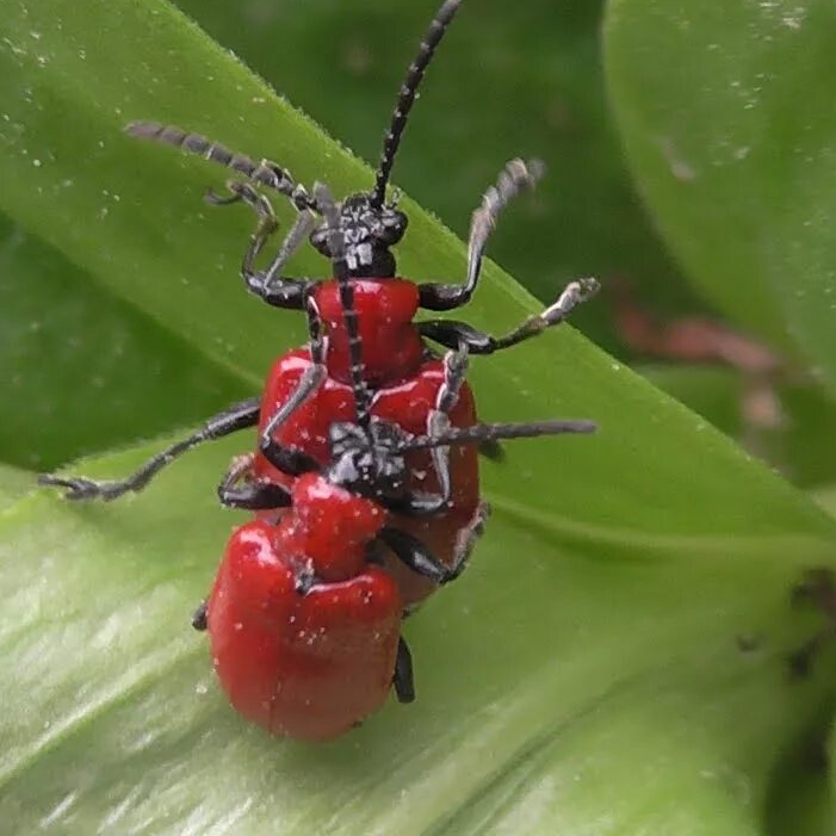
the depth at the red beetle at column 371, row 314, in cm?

Roughly 3.6 centimeters

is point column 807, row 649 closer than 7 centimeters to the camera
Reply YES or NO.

YES

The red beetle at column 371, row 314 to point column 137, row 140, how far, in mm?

Roughly 5 millimeters

